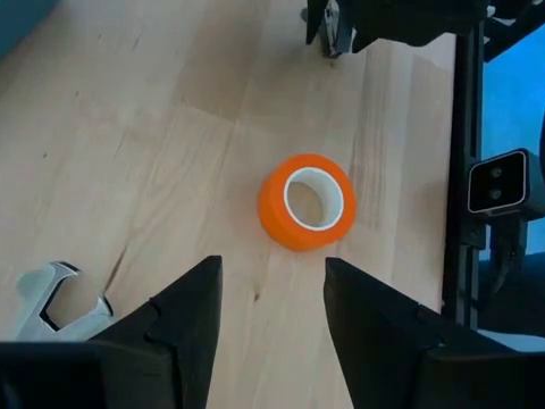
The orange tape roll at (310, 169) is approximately 65 millimeters in width.
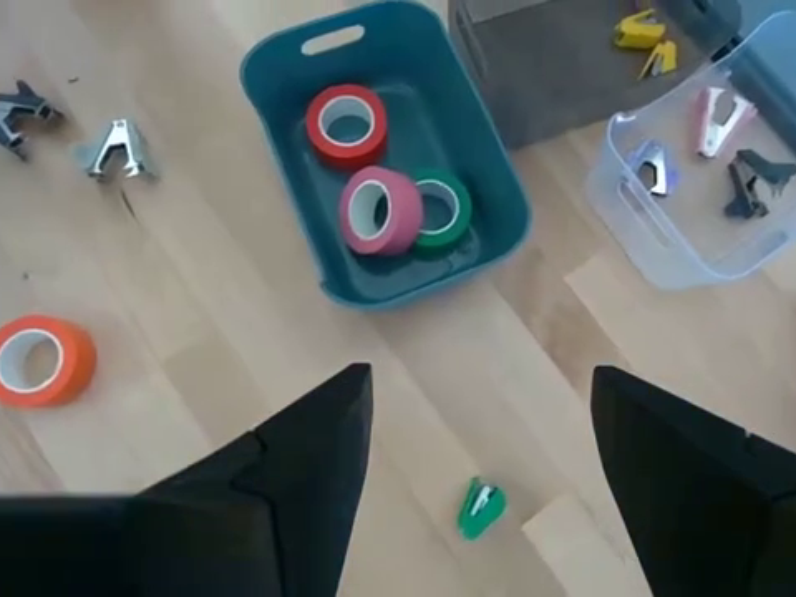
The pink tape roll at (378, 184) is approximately 61 millimeters in width.
